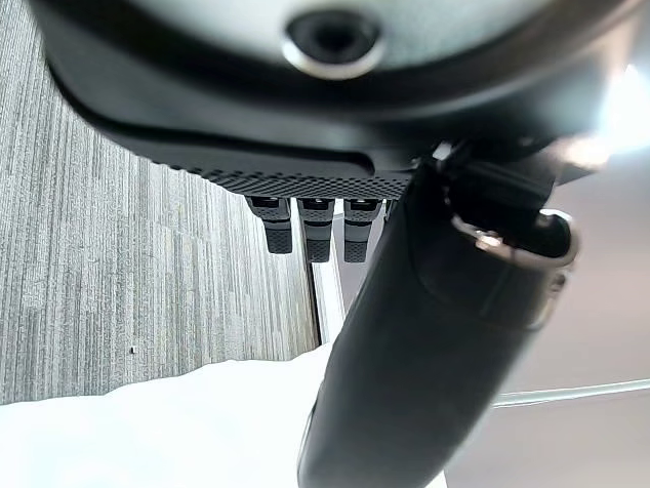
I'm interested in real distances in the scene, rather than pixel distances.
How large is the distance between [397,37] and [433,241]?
0.112ft

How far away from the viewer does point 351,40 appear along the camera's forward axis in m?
0.047

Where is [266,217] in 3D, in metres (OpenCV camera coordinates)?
(-0.029, -0.013, 0.156)

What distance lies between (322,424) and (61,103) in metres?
0.897

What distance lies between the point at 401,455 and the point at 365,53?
8.9cm

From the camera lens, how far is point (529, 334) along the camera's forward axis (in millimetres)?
60

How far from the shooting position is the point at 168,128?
55mm

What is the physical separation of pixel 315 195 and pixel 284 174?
0.029 metres

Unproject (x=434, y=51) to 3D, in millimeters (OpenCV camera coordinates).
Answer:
(16, -28, 46)

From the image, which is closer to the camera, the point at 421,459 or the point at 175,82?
the point at 175,82

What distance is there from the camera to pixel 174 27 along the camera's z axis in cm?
4.6

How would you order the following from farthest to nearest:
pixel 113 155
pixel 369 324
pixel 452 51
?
pixel 113 155 > pixel 369 324 > pixel 452 51

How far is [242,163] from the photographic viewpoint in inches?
2.51

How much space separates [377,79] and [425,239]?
1.17 inches

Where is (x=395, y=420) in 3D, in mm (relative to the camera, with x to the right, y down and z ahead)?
(17, 44, 74)

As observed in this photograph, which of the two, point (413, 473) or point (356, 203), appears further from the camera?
point (356, 203)

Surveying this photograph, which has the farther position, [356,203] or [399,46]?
[356,203]

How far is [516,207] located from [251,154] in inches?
2.07

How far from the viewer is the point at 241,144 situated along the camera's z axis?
57mm

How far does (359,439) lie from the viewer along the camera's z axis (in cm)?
8.0

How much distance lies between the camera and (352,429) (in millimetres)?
80

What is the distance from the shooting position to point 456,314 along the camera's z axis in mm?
60

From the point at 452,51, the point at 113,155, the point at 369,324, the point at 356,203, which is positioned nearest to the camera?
the point at 452,51
